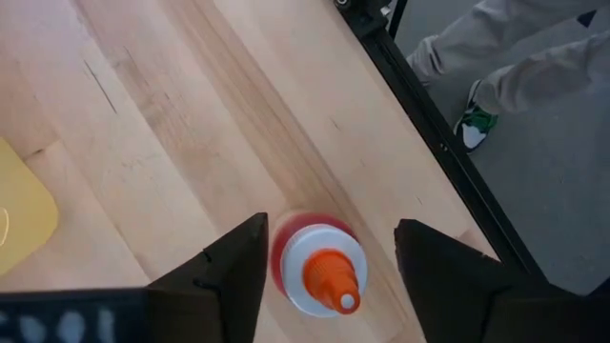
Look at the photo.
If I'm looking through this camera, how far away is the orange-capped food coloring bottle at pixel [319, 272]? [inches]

3.4

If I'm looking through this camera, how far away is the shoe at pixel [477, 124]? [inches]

40.4

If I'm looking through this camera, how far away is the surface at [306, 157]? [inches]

7.6

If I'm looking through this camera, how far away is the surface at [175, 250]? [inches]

7.0

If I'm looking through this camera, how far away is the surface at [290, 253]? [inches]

3.7

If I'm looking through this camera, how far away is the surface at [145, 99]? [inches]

7.2

